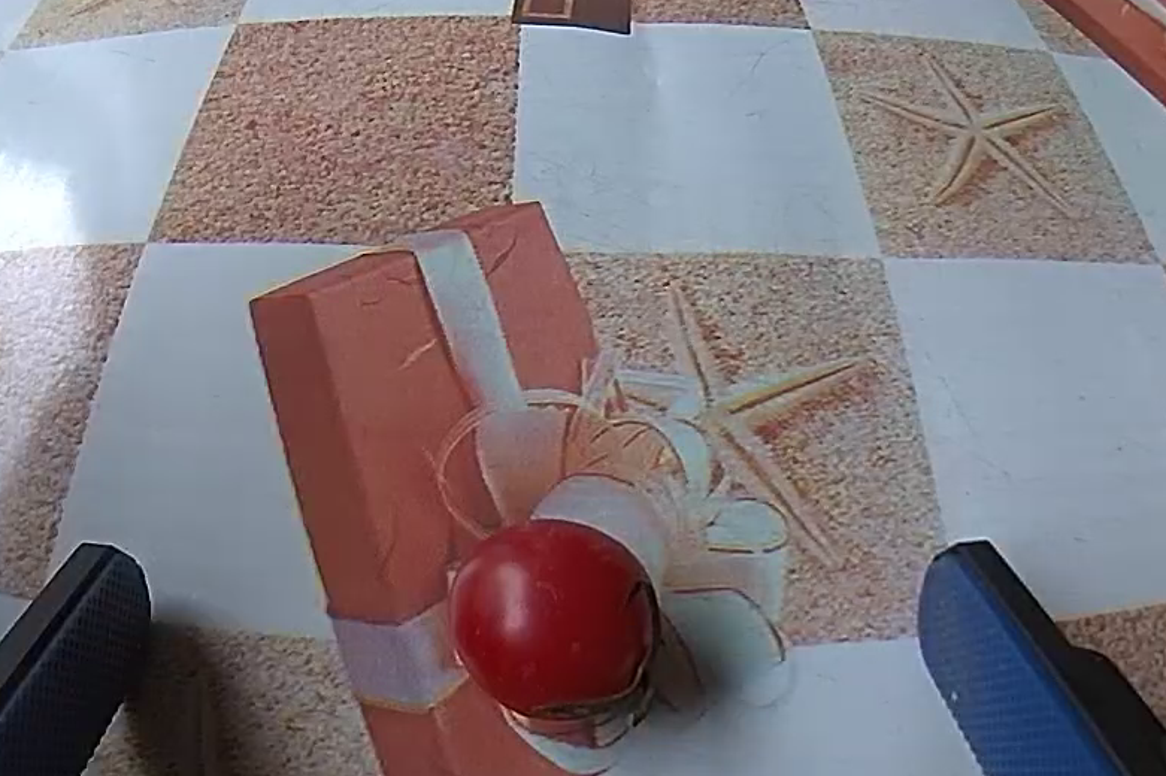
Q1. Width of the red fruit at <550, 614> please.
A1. approximately 2.3 centimeters

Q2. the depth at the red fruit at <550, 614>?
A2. approximately 9.3 centimeters

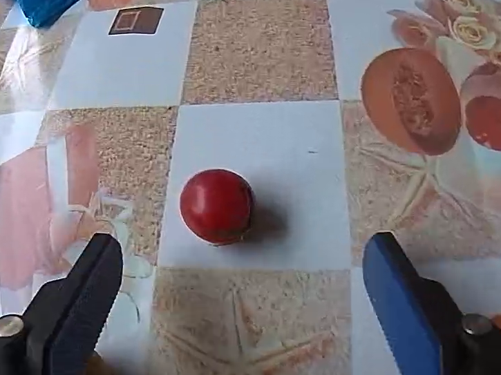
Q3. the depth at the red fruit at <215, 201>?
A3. approximately 12.6 centimeters

